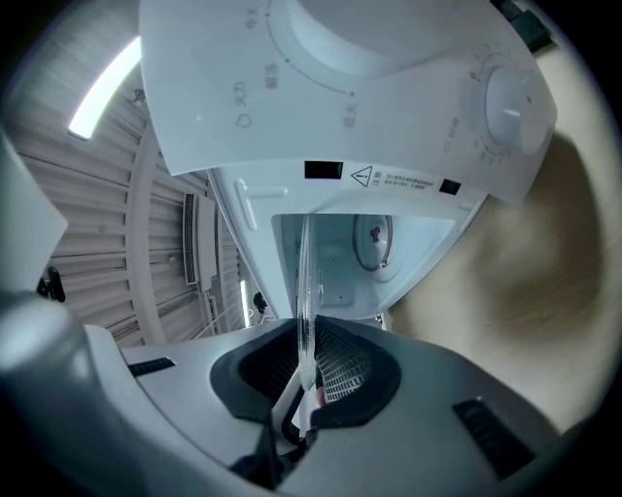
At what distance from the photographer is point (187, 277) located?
188.5 cm

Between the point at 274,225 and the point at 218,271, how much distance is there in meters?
3.29

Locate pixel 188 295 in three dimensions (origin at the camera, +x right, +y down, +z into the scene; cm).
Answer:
(-216.7, 85.6, 211.0)

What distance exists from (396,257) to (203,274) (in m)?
2.82

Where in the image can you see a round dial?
(511, 107)

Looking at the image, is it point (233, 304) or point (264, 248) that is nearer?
point (264, 248)

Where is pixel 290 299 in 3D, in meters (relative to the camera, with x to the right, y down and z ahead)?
(-0.030, 0.081, 0.220)

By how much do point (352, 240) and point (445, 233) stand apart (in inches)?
12.10

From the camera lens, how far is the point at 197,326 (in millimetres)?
2242

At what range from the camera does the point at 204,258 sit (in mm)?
2238

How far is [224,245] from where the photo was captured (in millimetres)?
3378

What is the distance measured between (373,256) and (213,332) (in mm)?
3412

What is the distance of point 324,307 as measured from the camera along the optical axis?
33.8cm

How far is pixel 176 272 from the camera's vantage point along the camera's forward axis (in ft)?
6.20

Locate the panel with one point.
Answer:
(341, 88)

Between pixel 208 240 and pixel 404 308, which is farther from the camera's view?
pixel 208 240

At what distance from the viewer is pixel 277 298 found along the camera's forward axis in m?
0.20

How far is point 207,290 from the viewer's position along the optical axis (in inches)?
91.11

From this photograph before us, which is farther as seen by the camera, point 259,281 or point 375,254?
point 375,254
